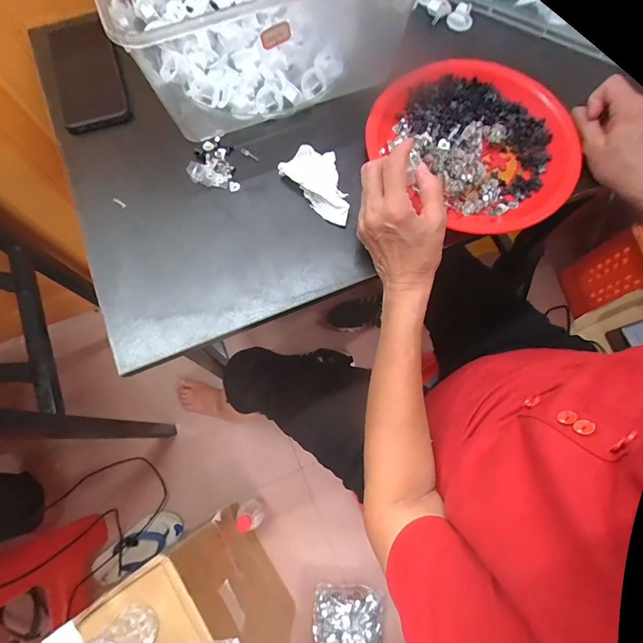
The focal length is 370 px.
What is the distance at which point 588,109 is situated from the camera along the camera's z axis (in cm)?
42.3

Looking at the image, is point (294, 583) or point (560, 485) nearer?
point (560, 485)

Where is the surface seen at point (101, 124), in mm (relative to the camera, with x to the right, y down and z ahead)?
(-269, -241, 449)

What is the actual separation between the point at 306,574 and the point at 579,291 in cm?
108.9

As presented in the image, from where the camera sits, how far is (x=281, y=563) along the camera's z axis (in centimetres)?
93.7

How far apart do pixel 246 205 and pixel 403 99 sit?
0.747 feet

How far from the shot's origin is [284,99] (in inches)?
17.09

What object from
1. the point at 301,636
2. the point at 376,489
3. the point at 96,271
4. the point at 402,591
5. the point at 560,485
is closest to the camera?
the point at 560,485

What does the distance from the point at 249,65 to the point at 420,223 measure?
0.30m

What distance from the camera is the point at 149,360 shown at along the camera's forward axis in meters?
0.36

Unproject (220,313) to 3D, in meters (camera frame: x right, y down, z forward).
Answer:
(-0.103, -0.009, 0.376)

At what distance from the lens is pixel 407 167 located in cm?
34.0

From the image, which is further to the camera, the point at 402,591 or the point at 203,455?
the point at 203,455

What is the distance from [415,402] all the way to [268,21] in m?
0.48

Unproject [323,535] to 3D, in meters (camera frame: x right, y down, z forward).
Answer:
(0.005, 0.569, 0.977)

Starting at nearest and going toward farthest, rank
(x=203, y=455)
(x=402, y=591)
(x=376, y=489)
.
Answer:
1. (x=402, y=591)
2. (x=376, y=489)
3. (x=203, y=455)

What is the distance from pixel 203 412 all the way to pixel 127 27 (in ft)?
2.89

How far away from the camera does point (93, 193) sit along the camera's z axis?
0.41 metres

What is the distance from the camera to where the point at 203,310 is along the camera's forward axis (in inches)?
14.78

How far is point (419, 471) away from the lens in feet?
1.09

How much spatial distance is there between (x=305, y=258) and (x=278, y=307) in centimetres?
6.1

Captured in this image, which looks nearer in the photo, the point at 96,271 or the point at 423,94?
the point at 96,271

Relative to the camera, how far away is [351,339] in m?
1.15
